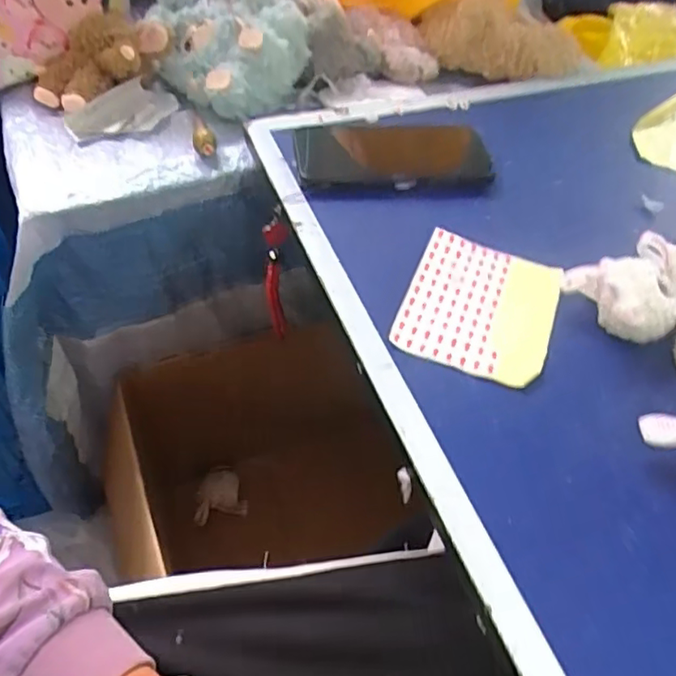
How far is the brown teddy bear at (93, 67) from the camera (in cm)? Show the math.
Opposite edges: (33, 96), (163, 25)
Actual span ≈ 14.2 cm
Apparent span = sqrt((163 - 33)^2 + (96 - 25)^2) = 148 px
Focal length ≈ 600 px
Distance = focal length * actual span / apparent span = 600 * 14.2 / 148 = 57.6 cm
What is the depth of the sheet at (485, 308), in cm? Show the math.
Opposite edges: (408, 286), (550, 334)
Actual span ≈ 10.5 cm
Apparent span = sqrt((550 - 408)^2 + (334 - 286)^2) = 150 px
Distance = focal length * actual span / apparent span = 600 * 10.5 / 150 = 42.0 cm
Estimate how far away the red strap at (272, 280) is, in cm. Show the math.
Opposite edges: (275, 207), (282, 337)
Actual span ≈ 12.1 cm
Apparent span = sqrt((282 - 275)^2 + (337 - 207)^2) = 130 px
Distance = focal length * actual span / apparent span = 600 * 12.1 / 130 = 55.8 cm
